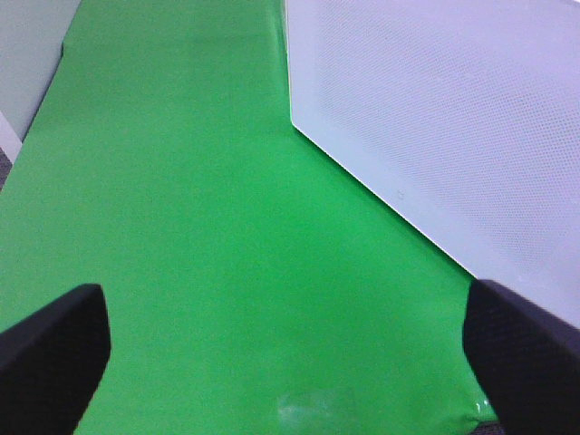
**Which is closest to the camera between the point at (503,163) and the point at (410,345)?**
point at (503,163)

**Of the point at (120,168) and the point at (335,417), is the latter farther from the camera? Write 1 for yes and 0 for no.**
0

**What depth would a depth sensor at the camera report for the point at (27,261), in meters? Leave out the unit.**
0.451

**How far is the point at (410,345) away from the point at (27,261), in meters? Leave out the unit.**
0.374

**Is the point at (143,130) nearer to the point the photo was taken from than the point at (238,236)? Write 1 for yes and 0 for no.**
0

